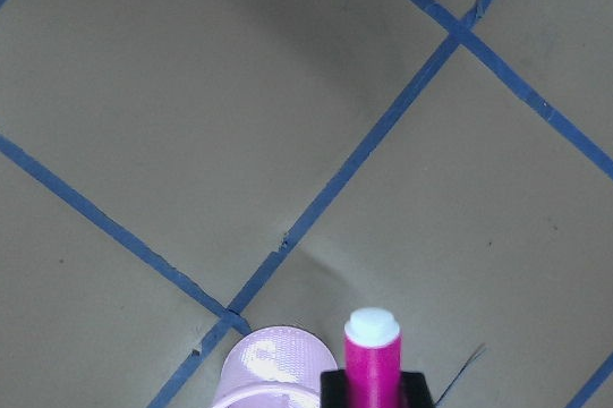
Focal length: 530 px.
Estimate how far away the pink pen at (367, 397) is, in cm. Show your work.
Real size ≈ 1.3 cm
Endpoints: (349, 397), (397, 397)
Apparent size = 397 - 349 = 48 px
Depth = focal length × real size / apparent size = 530 × 1.3 / 48 = 14.4 cm
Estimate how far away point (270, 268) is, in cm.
35.9
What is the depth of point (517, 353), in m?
0.378
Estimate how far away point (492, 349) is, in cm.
37.7
